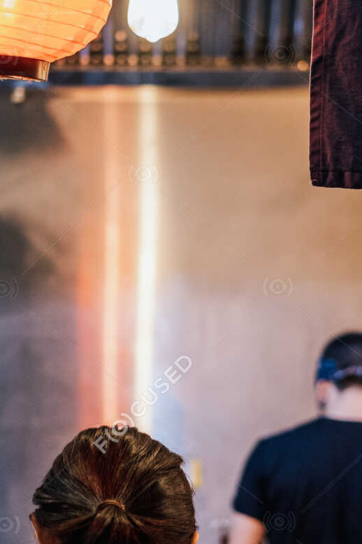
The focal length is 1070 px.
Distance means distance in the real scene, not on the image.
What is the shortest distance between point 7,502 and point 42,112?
170 centimetres

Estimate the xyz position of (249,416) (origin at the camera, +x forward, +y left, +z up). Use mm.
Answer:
(4677, -302, -632)

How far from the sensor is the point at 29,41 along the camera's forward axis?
2026 millimetres

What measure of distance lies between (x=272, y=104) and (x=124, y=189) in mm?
753

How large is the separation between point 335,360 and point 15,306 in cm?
161

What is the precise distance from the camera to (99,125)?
4737 mm

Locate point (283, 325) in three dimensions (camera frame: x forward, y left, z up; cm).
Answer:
(472, -45, -24)

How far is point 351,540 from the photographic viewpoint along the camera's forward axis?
359 cm

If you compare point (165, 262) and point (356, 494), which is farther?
point (165, 262)

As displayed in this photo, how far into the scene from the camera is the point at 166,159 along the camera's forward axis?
4757 millimetres

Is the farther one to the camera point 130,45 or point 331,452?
point 130,45

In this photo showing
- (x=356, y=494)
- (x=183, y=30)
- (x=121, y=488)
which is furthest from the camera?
(x=183, y=30)

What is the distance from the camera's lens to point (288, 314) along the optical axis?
472cm

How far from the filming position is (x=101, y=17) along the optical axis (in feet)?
7.13

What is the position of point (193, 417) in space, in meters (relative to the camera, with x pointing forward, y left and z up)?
(4.68, -0.06, -0.64)

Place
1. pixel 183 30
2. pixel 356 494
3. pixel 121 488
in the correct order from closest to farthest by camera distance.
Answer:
pixel 121 488 < pixel 356 494 < pixel 183 30

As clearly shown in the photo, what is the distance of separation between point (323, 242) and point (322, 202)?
7.1 inches

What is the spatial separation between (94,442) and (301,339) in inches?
132

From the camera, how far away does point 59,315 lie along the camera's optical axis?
4.69m

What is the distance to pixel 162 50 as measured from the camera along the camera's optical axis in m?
4.61

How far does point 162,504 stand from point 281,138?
3508 mm

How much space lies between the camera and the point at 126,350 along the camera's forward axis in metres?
4.72

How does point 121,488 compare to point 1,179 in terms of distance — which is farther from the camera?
point 1,179
